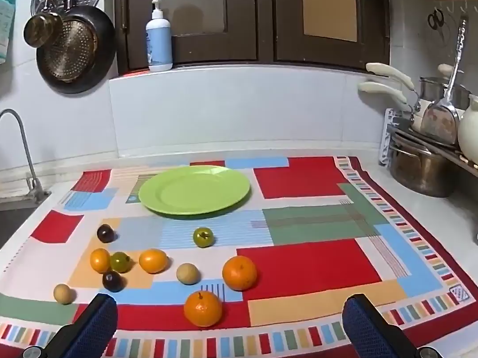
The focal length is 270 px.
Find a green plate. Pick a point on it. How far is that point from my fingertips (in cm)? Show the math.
Where the fingertips would meet: pixel (232, 289), depth ≈ 12.9 cm
Green plate: pixel (193, 190), depth ≈ 54.8 cm
Ahead = object depth − fingertip depth = 54.8 − 12.9 = 41.9 cm
Right of the fingertips ≈ -7.6 cm
Down from the fingertips ≈ -8.5 cm
Straight-line distance = √(ahead² + right² + down²) = √(41.9² + (-7.6)² + (-8.5)²) = 43.4 cm
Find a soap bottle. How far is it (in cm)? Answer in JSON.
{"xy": [158, 30], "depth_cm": 50.6}
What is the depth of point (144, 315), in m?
0.285
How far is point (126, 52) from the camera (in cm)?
57.4
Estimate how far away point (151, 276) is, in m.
0.342
